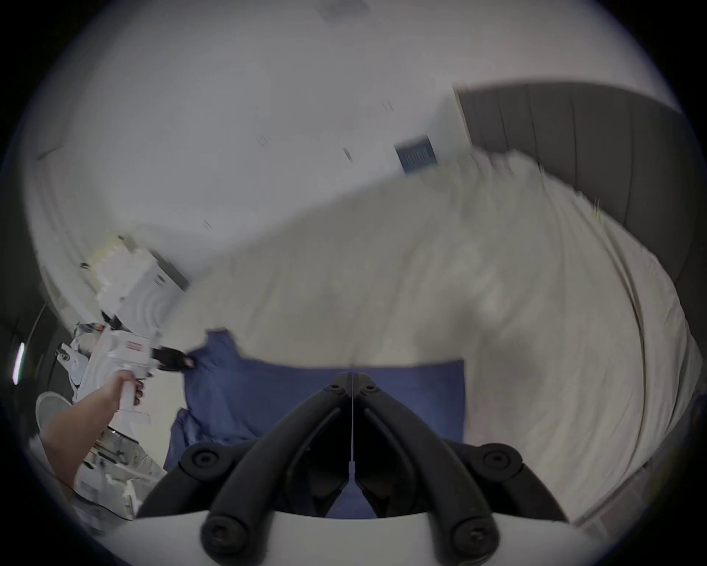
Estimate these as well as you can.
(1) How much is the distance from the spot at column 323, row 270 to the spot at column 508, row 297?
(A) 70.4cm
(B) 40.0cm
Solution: B
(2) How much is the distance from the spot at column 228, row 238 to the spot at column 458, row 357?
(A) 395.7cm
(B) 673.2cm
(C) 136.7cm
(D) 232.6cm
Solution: C
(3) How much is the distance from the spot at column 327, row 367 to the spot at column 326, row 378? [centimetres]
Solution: 1.9cm
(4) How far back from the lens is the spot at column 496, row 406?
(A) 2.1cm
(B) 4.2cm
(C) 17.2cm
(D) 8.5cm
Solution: C
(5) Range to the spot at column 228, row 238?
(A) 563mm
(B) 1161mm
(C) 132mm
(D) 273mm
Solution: B
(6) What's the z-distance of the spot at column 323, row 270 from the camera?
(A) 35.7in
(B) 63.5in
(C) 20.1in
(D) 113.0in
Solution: C
